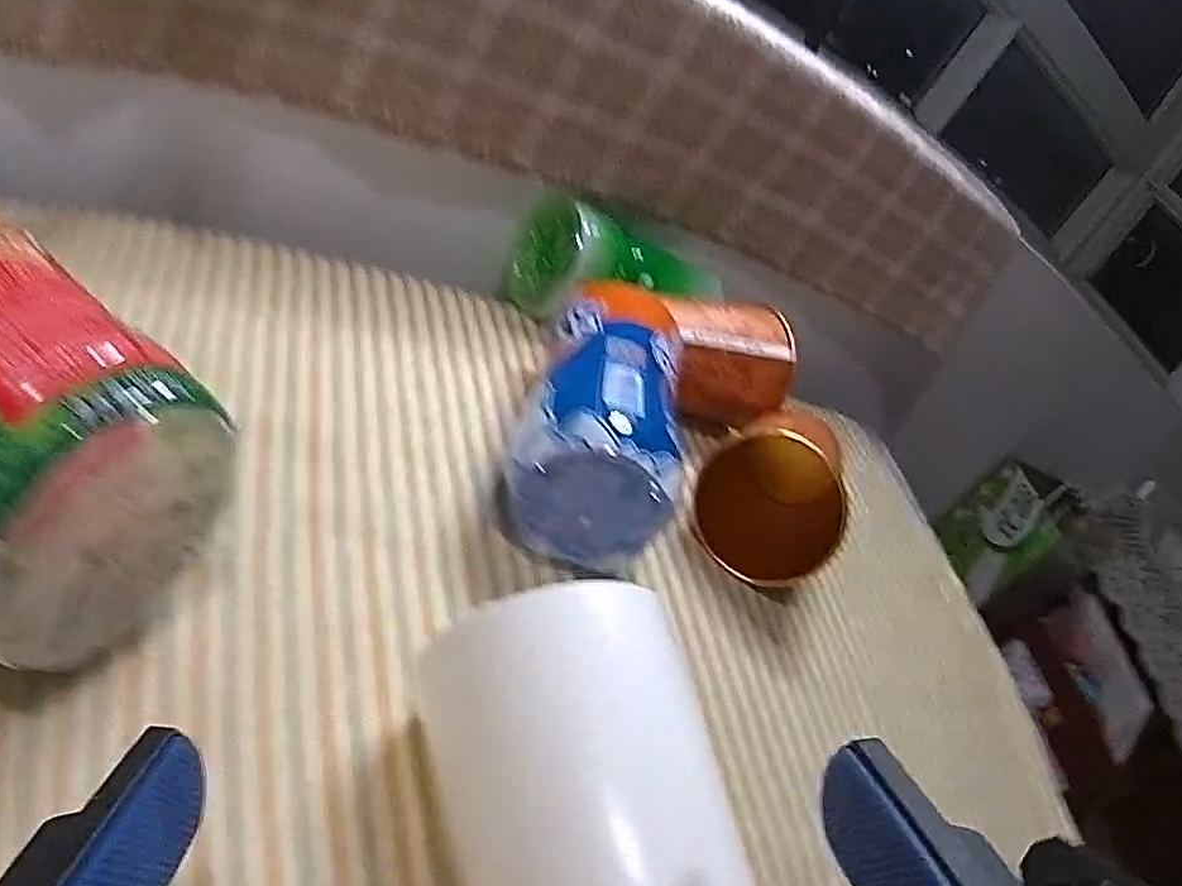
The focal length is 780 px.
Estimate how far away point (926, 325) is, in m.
0.522
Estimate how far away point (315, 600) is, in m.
0.239
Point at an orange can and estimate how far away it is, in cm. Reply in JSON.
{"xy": [737, 365], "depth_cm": 37.5}
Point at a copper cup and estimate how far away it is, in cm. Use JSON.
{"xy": [771, 492], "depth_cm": 36.9}
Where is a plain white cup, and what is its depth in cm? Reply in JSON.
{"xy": [589, 822], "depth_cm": 15.9}
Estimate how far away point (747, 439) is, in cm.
32.9
